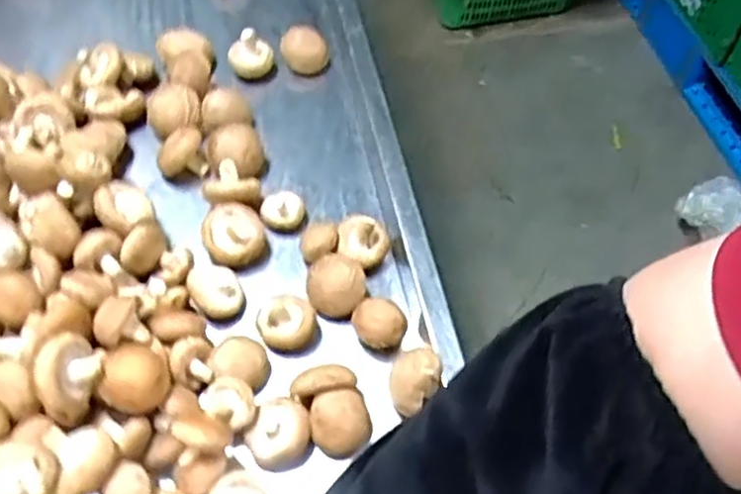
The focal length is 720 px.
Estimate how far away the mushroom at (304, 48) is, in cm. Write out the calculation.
Opposite edges: (304, 24), (304, 77)
Real size ~ 5.7 cm
Size in pixels = 77 - 24 = 53 px
Depth = focal length * real size / size in pixels = 720 * 5.7 / 53 = 77.4 cm
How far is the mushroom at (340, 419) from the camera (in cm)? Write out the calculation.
Opposite edges: (340, 388), (340, 459)
Real size ~ 5.5 cm
Size in pixels = 459 - 388 = 71 px
Depth = focal length * real size / size in pixels = 720 * 5.5 / 71 = 55.8 cm
